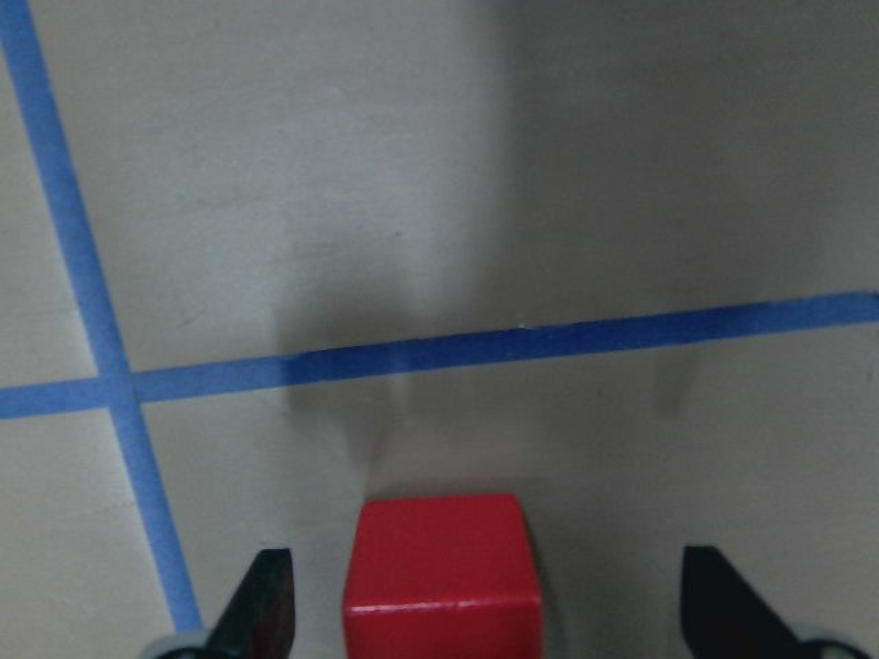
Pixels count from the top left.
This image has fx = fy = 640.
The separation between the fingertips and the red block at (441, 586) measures 0.015 m.
